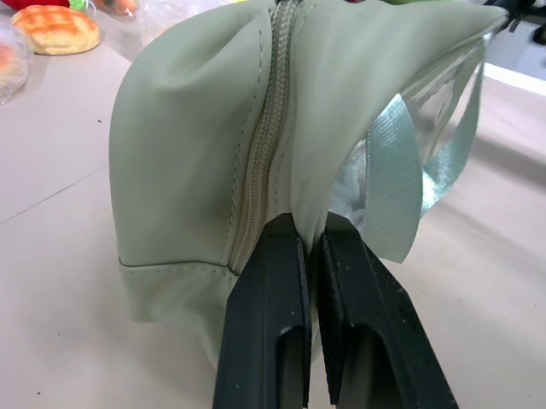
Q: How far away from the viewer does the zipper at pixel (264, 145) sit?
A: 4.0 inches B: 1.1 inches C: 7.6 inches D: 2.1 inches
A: A
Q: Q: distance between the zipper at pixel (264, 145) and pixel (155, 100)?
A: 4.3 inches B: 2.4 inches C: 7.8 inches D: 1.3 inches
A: D
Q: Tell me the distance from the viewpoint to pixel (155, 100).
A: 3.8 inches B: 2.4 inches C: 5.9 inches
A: A
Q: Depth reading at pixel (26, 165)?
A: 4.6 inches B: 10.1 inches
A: B
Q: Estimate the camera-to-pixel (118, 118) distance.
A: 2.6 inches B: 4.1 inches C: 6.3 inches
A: B
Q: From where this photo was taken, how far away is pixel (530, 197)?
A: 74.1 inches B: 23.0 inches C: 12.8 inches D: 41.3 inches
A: C
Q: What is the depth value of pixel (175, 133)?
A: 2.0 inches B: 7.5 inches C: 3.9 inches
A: C
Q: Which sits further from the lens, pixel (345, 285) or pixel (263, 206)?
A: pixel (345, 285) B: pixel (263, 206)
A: B
